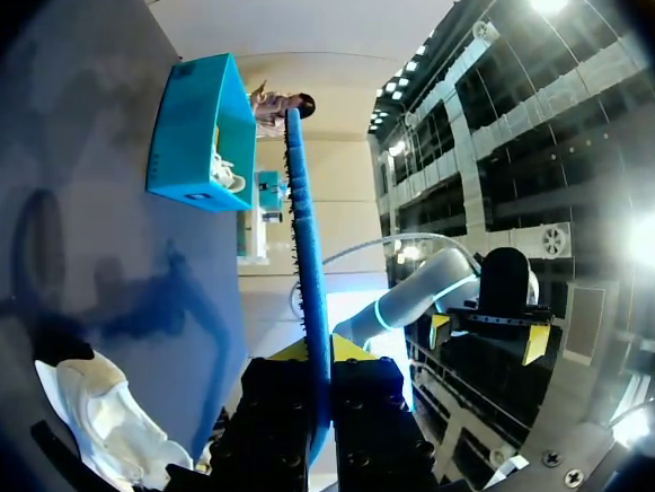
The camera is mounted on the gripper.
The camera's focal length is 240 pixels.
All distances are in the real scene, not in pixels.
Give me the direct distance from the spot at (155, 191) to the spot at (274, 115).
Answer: 149.7 cm
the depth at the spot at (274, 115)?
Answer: 156.7 cm
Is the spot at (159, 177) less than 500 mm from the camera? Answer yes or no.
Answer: yes
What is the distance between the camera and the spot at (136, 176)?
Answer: 30.3 cm
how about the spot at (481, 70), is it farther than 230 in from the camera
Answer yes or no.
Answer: no
